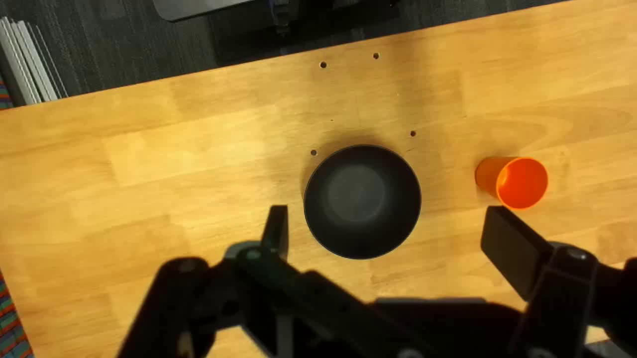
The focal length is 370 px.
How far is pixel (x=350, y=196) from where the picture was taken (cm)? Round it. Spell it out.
fifty-nine centimetres
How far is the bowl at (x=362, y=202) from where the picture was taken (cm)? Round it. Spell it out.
fifty-nine centimetres
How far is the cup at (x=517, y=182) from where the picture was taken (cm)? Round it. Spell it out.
fifty-eight centimetres
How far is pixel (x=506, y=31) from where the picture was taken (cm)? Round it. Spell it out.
fifty-six centimetres
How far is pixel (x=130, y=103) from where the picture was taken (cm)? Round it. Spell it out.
fifty-four centimetres
